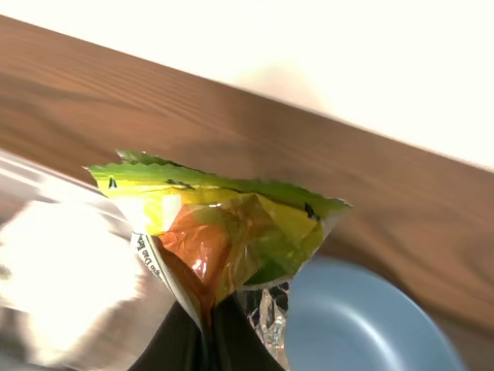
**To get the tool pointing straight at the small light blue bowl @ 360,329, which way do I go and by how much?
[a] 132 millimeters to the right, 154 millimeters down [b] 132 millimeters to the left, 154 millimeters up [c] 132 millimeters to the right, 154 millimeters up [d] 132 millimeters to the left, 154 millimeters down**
a

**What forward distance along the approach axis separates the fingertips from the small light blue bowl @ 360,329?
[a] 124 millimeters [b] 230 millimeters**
a

